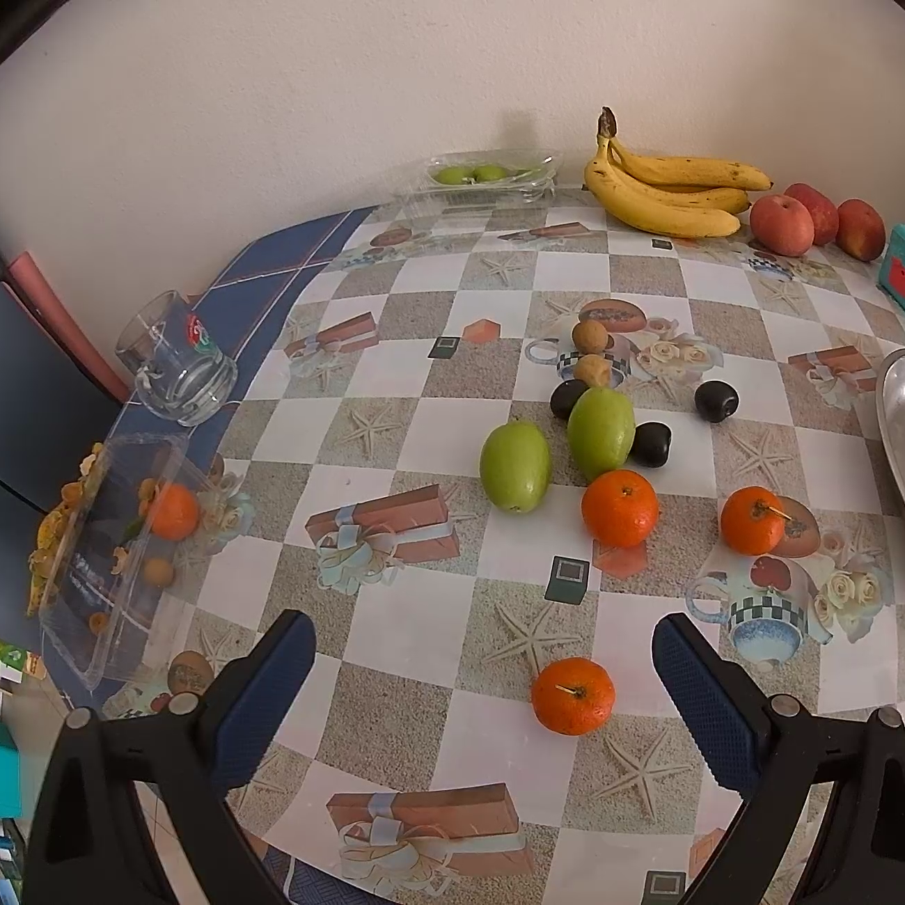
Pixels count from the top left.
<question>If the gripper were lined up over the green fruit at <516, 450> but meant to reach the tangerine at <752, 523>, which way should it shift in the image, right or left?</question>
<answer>right</answer>
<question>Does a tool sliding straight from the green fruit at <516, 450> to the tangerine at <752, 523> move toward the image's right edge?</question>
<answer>yes</answer>
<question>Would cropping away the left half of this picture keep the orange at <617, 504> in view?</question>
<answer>yes</answer>
